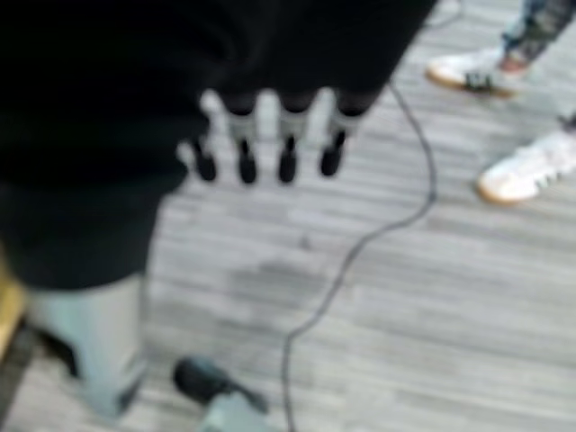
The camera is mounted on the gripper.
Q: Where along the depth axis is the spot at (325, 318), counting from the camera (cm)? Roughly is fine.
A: Roughly 57 centimeters from the viewpoint.
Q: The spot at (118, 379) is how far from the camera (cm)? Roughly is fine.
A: Depth: 19 centimeters.
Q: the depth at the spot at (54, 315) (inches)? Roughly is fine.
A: The spot at (54, 315) sits about 6 inches away.
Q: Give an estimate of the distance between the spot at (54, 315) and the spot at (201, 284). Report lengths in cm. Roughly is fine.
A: Somewhere around 47 centimeters.
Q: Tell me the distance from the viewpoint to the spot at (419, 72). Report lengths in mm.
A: Close to 868 millimeters.
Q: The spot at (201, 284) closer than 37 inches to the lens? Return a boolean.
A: True
